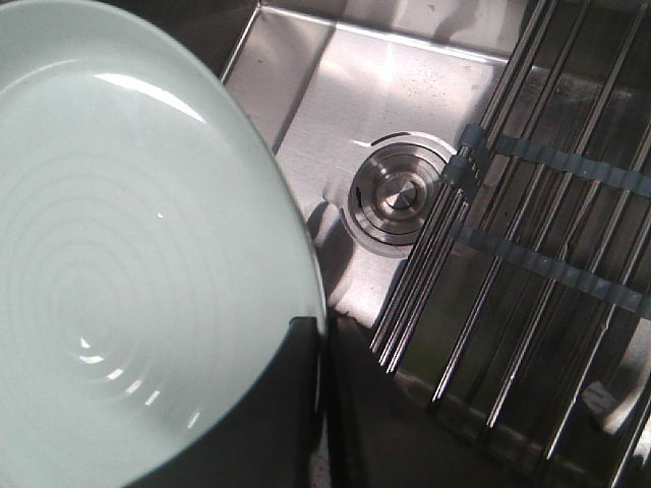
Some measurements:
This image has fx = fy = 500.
Prompt: Work out how far the steel drain located at (x=396, y=193) is from the camera's viewpoint. Give it in millimetres. Digits only.
Response: 514

Prompt: What is the depth value of the spot at (x=348, y=31)? Give it in millimetres. Digits only.
Response: 572

Prompt: Camera distance of the spot at (x=354, y=459)? Give it in millimetres. Digits only.
Response: 66

Prompt: is the spot at (x=368, y=80) more distant from the lens than the spot at (x=109, y=39)
Reply YES or NO.
Response: YES.

